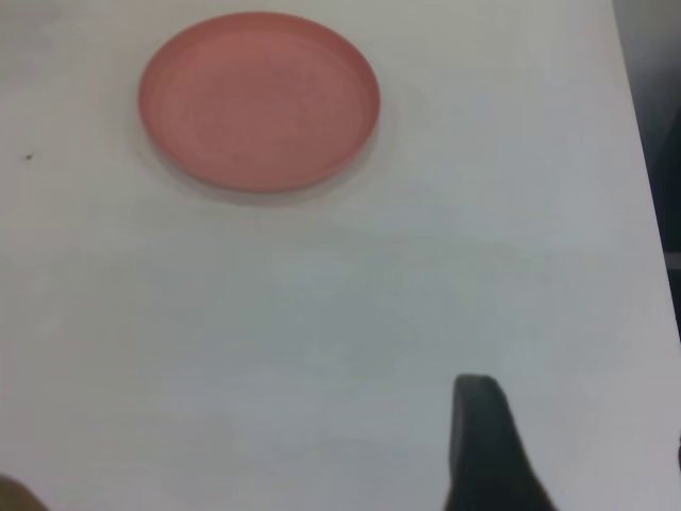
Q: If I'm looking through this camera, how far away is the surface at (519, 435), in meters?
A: 0.438
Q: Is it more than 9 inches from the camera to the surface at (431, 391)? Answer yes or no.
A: yes
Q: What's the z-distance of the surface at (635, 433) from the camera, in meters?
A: 0.446
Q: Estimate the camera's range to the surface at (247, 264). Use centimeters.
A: 49.6
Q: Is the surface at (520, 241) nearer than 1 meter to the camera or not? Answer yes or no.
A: yes
